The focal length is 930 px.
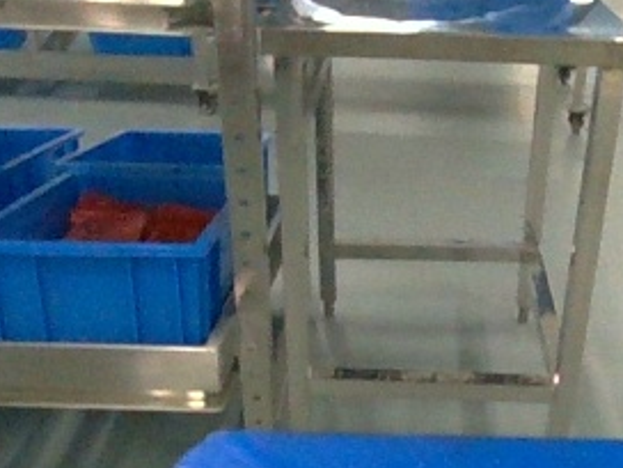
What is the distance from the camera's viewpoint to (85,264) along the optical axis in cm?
139.3

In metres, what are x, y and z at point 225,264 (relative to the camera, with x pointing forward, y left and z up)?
(1.537, 0.136, -0.053)

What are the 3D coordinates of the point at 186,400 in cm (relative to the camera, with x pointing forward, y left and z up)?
(142.0, 18.8, -25.4)

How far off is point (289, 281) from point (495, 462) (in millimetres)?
1491

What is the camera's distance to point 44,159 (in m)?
2.04

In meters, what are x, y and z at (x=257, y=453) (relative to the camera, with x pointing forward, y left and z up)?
(0.079, 0.005, -0.019)

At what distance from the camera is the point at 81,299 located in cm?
141.3

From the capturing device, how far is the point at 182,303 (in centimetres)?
140.1

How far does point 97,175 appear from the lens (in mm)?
1847

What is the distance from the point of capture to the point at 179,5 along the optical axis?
117.7cm

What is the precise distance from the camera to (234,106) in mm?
1362

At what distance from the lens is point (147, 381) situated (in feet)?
4.65

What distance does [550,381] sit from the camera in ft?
5.30
